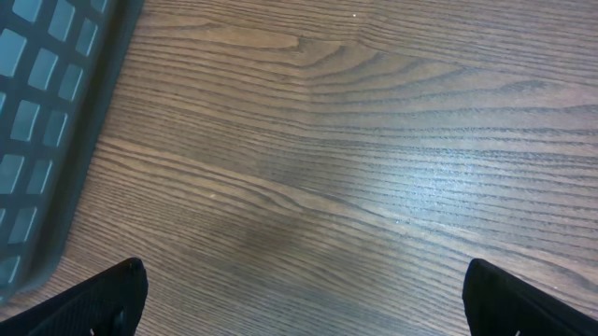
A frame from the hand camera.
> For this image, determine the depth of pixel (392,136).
23.3 centimetres
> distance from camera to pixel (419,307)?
21.5 centimetres
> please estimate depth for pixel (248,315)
23.4 centimetres
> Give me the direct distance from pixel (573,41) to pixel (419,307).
22.5 centimetres
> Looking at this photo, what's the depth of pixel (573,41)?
22.1 centimetres
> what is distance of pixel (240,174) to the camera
24.9 centimetres
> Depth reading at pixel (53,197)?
23.4 centimetres
